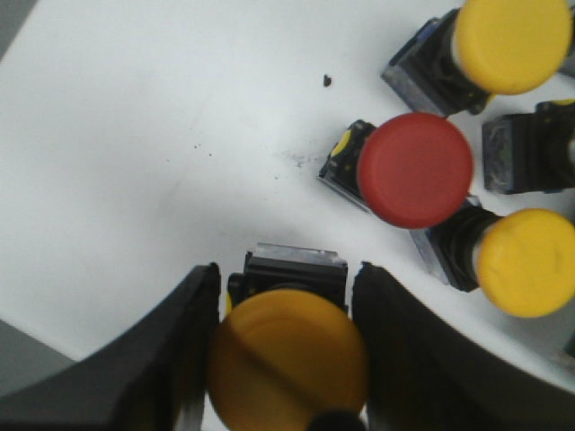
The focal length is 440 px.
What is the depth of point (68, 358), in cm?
21.0
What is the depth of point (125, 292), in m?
0.211
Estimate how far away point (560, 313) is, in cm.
23.3
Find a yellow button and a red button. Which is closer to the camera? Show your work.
Yellow button: pixel (288, 365), depth: about 9.8 cm
Red button: pixel (413, 169), depth: about 14.3 cm
Comparison: 9.8 < 14.3
Closer: yellow button
